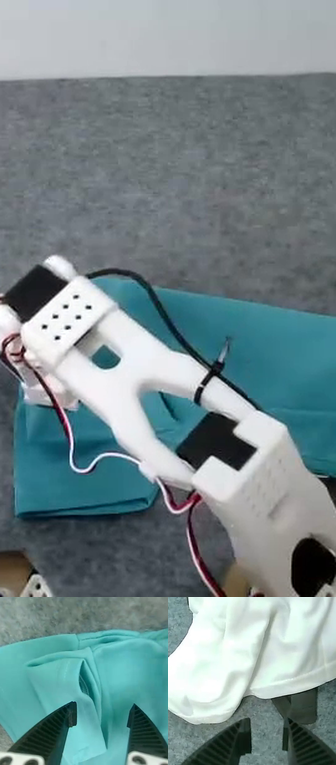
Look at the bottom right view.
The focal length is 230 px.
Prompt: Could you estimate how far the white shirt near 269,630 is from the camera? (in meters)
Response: around 0.21 meters

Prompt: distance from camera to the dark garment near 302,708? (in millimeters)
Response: around 234 millimeters

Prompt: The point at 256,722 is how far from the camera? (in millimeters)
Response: around 257 millimeters

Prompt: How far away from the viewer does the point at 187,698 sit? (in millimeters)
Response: around 241 millimeters

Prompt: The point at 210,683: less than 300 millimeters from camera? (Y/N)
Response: Y

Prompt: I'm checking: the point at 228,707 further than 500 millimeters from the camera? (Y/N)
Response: N

